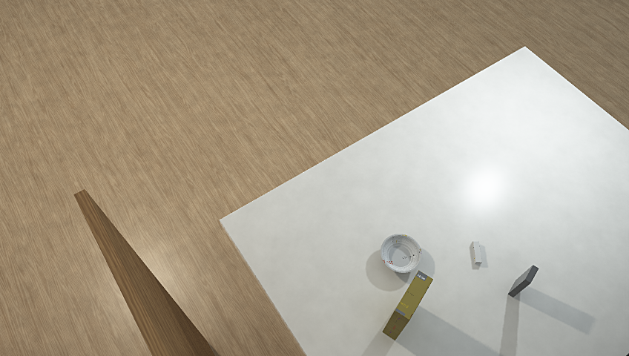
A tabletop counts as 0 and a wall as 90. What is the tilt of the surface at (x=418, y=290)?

Approx. 0 degrees

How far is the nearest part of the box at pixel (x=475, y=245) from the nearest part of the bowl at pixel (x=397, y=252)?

Approx. 13.0 cm

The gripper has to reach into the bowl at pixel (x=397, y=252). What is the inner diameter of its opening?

Approx. 9.0 cm

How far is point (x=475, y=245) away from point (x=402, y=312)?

Approx. 34.2 cm

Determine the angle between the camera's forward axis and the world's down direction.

Approx. 31 degrees

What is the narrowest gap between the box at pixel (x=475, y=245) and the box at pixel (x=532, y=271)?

Approx. 8.3 cm

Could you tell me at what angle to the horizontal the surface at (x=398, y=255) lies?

Approx. 0 degrees

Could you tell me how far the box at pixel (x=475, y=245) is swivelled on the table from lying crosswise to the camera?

Approx. 88 degrees

